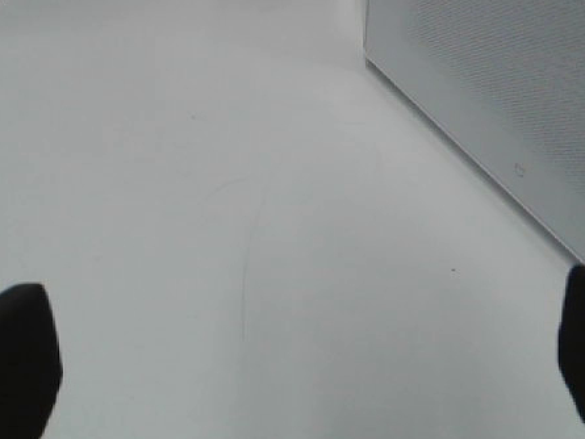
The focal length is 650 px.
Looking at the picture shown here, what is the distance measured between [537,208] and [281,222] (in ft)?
0.56

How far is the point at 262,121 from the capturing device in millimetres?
511

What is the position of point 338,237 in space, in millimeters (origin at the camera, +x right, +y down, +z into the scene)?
(32, 12, 443)

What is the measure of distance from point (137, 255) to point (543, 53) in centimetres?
28.3

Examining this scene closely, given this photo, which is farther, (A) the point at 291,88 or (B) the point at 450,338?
(A) the point at 291,88

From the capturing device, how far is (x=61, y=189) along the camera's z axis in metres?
0.47

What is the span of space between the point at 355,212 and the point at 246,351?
4.95 inches

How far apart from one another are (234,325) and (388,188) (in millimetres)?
150

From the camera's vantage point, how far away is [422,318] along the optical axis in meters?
0.41

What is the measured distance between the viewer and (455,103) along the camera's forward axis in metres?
0.46

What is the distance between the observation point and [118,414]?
37.5cm

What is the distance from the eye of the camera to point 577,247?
1.350 ft

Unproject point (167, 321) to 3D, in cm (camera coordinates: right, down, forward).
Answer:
(-7.7, 6.3, 40.9)

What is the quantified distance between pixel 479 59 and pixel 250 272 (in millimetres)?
203

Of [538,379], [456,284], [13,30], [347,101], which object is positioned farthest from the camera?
[13,30]

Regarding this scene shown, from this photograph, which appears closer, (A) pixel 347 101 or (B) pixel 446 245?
(B) pixel 446 245

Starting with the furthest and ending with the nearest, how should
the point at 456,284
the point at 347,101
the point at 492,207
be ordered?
the point at 347,101
the point at 492,207
the point at 456,284

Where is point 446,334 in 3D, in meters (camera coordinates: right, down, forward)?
(0.094, 0.070, 0.398)

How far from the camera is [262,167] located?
482 millimetres

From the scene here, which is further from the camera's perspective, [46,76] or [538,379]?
[46,76]

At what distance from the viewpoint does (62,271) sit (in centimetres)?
43.2

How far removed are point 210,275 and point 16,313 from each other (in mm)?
321

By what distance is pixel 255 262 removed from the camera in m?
0.43
